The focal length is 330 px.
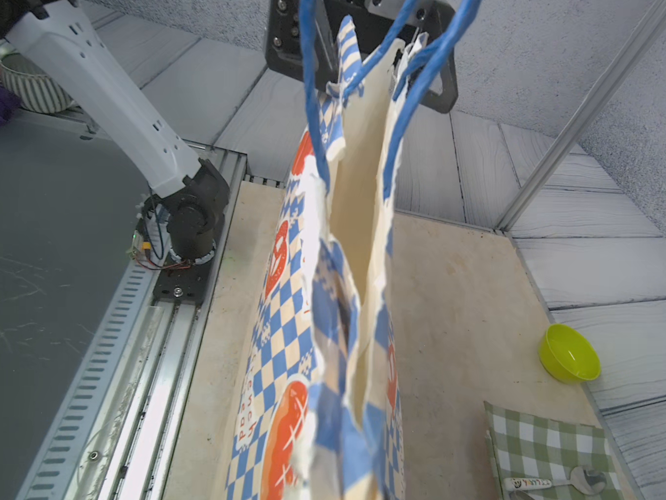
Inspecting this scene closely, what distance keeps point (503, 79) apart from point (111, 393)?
82.6 centimetres

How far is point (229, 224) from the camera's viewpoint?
642 millimetres

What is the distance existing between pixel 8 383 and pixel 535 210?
3.283 ft

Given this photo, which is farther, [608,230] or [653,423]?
[608,230]

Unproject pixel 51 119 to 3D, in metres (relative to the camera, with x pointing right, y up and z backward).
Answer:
(-0.541, 0.233, -0.705)

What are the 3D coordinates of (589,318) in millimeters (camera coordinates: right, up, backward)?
(514, -127, -611)

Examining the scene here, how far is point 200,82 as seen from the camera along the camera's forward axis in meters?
0.69

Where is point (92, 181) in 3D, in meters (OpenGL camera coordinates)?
(-0.417, 0.108, -0.623)

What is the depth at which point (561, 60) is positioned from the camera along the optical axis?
640 mm

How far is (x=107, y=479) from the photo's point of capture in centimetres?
36.1

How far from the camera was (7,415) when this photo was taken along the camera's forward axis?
380 millimetres

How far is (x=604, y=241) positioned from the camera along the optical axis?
24.69 inches

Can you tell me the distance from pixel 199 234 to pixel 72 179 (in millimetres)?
287

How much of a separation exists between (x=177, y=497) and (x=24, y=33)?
0.45 meters

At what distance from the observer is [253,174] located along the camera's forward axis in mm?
817

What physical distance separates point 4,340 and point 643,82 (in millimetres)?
1088

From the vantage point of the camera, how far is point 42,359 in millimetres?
424

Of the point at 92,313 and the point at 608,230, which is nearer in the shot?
the point at 92,313

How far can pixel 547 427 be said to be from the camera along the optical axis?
48.6 centimetres

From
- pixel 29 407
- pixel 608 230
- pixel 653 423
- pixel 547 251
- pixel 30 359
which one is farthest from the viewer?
pixel 547 251

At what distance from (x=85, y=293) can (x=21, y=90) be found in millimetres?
441

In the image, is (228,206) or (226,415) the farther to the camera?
(228,206)

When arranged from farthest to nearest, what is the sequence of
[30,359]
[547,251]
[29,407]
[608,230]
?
[547,251], [608,230], [30,359], [29,407]
